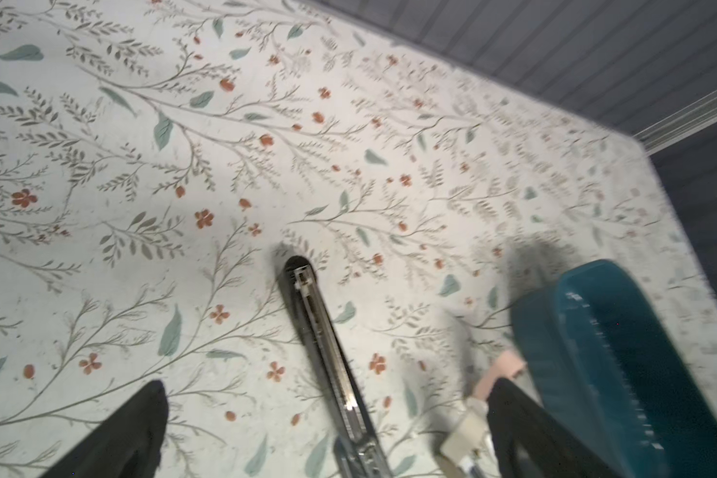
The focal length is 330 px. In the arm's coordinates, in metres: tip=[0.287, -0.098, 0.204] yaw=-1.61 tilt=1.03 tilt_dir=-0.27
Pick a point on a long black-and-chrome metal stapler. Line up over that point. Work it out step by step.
Long black-and-chrome metal stapler: at (317, 318)
Where the gripper would land: (233, 407)
Offset right in the picture ≈ 0.054 m
Offset up in the picture ≈ 0.058 m
Picture right, in the arm's axes = (cos(yaw), sin(yaw)) = (cos(-1.61), sin(-1.61)) = (-0.039, -0.999)
Picture up, in the arm's axes = (-sin(yaw), cos(yaw)) = (0.999, -0.039)
Move = offset right · picture right + offset up · picture up = 0.054 · (-0.039, -0.999) + 0.058 · (0.999, -0.039) = (0.056, -0.056) m
New position = tip + move = (0.287, -0.098) + (0.056, -0.056) = (0.343, -0.154) m
Distance to move = √(0.056² + (-0.056)²) = 0.079 m
Already lined up (within 0.02 m)? 0.079 ≥ 0.02, so no
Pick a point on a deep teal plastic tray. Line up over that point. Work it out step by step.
Deep teal plastic tray: at (541, 343)
Where the gripper would land: (233, 407)
Offset right in the picture ≈ 0.289 m
Offset up in the picture ≈ 0.051 m
Picture right, in the arm's axes = (cos(yaw), sin(yaw)) = (cos(-1.61), sin(-1.61)) = (-0.039, -0.999)
Picture up, in the arm's axes = (-sin(yaw), cos(yaw)) = (0.999, -0.039)
Move = offset right · picture right + offset up · picture up = 0.289 · (-0.039, -0.999) + 0.051 · (0.999, -0.039) = (0.040, -0.291) m
New position = tip + move = (0.287, -0.098) + (0.040, -0.291) = (0.327, -0.389) m
Distance to move = √(0.040² + (-0.291)²) = 0.294 m
Already lined up (within 0.02 m)? 0.294 ≥ 0.02, so no
